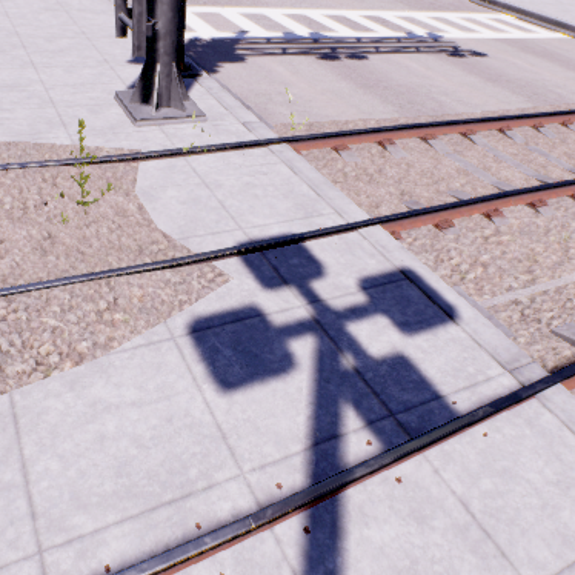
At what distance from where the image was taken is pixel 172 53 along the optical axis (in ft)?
21.7

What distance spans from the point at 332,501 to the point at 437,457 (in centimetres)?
88

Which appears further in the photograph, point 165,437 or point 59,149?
point 59,149

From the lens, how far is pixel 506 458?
146 inches

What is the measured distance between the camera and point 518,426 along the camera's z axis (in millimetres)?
3977

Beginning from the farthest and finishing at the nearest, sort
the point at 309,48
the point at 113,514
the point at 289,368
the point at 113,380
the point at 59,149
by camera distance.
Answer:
the point at 309,48 → the point at 59,149 → the point at 289,368 → the point at 113,380 → the point at 113,514

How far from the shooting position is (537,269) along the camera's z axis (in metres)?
6.23

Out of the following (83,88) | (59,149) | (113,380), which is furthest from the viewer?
(83,88)

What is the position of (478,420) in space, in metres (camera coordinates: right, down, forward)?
(1.35, 0.97, 3.79)

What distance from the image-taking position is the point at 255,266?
4.79 meters

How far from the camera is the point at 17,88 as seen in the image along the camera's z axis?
688 cm

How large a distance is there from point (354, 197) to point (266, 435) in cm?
391

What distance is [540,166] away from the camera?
8551 millimetres

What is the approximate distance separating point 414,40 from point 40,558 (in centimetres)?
1528

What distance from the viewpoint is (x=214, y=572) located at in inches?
105

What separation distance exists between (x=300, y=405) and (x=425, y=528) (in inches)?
42.9

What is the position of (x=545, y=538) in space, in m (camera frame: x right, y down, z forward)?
(1.57, 1.57, 3.31)

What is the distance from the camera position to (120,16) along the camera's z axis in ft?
21.0

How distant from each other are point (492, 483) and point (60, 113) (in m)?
6.61

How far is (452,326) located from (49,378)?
3479 millimetres

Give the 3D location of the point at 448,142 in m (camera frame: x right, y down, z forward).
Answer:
(2.58, -2.40, 8.63)

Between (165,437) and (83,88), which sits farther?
(83,88)
